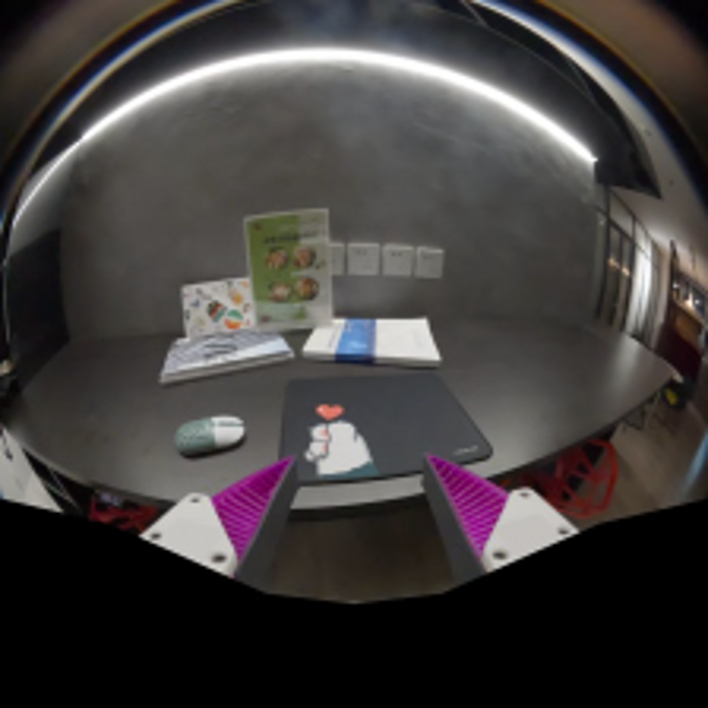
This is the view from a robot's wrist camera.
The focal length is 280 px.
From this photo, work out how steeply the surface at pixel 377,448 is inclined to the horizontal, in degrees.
1
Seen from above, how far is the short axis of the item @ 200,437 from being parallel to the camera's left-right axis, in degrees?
60
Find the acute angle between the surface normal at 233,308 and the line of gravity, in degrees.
74
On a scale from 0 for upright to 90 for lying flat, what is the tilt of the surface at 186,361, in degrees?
88
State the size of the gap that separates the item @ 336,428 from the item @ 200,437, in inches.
2.1
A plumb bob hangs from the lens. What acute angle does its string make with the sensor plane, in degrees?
25
